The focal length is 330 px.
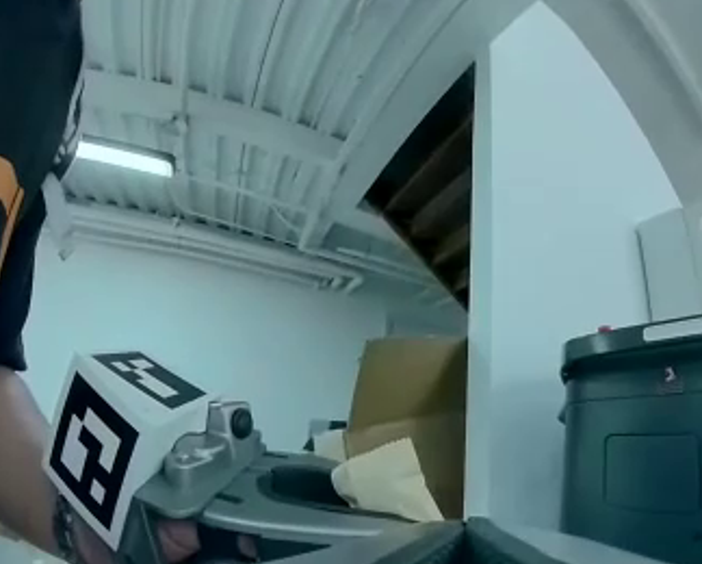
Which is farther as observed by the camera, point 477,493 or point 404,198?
point 404,198

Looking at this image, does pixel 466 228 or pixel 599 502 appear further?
pixel 466 228

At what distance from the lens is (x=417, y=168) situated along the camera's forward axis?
6.943 ft

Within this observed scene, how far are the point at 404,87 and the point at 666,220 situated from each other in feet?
4.756

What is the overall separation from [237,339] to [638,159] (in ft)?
12.073

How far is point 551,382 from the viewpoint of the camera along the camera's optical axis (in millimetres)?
718

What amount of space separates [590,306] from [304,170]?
7.381 feet

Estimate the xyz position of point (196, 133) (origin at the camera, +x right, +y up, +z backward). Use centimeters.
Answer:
(-107.9, 100.5, -226.0)

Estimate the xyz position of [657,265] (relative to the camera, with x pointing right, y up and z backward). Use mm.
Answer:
(1396, 155, -1101)

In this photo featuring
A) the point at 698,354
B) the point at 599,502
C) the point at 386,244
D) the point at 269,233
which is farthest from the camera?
the point at 269,233

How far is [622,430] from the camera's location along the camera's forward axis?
0.357m

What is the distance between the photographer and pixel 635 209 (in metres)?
1.351

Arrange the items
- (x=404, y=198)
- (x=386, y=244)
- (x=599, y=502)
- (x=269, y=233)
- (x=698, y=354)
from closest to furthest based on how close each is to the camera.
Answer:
(x=698, y=354) → (x=599, y=502) → (x=404, y=198) → (x=386, y=244) → (x=269, y=233)

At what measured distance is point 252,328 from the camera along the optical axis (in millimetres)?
3350

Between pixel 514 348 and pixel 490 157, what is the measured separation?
0.594 meters

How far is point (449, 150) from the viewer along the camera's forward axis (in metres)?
1.865

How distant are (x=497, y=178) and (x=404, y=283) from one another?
9.960 ft

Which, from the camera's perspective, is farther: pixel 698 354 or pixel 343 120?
pixel 343 120

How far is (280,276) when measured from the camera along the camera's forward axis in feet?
11.720

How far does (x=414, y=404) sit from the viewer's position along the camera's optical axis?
2.719ft

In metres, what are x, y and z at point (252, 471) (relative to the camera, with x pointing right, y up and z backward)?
(-0.065, -0.107, -0.180)

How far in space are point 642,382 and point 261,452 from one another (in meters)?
0.537

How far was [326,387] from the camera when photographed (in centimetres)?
331.9
